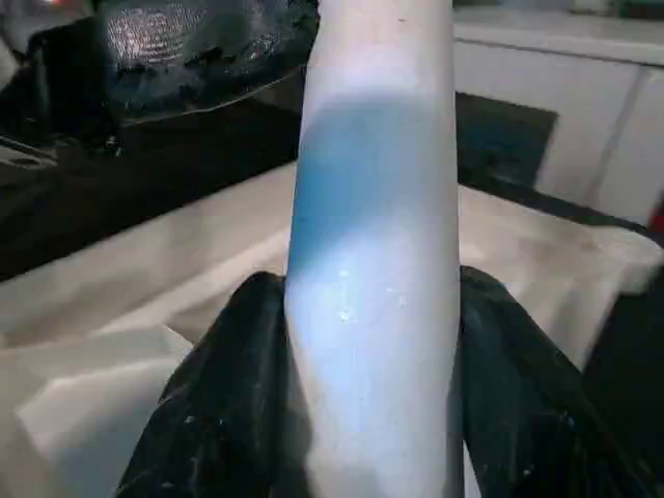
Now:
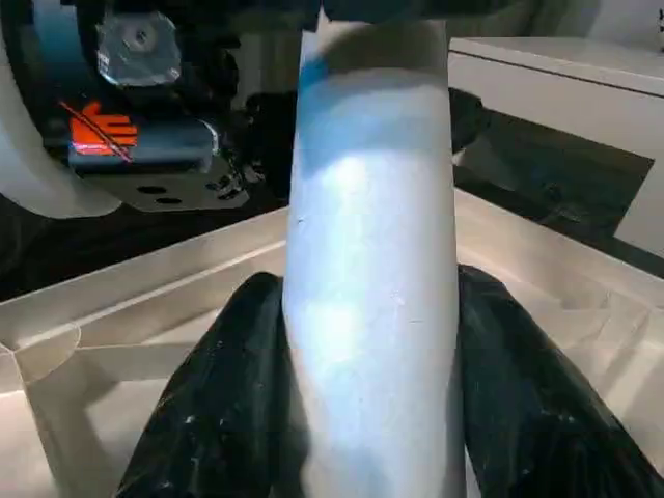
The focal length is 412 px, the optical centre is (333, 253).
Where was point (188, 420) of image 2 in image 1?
on the gripper
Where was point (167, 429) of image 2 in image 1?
on the gripper
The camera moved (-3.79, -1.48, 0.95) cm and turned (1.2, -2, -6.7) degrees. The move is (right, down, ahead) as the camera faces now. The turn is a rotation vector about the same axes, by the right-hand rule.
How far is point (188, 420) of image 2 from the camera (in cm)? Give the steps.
In image 1: it moves with the camera, so can't triangulate
Depth ≈ 5.8 cm
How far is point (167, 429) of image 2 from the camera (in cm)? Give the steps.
In image 1: it moves with the camera, so can't triangulate
Depth ≈ 5.8 cm
